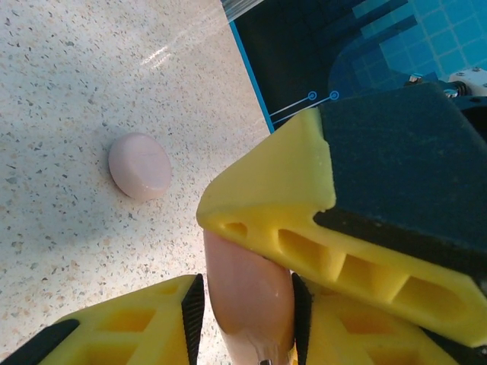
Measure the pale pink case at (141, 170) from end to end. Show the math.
Physical span ≈ 4.6 cm
Endpoints: (127, 135), (152, 198)
Apparent span = √((152 - 127)² + (198 - 135)²) = 68 px
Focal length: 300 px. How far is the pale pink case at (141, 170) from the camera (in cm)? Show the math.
Depth = focal length × physical span / apparent span = 300 × 4.6 / 68 = 20.3 cm
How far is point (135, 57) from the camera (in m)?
0.268
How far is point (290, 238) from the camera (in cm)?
6.4
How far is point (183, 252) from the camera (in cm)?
23.4
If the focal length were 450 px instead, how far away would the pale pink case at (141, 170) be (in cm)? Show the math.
Depth = focal length × physical span / apparent span = 450 × 4.6 / 68 = 30.4 cm
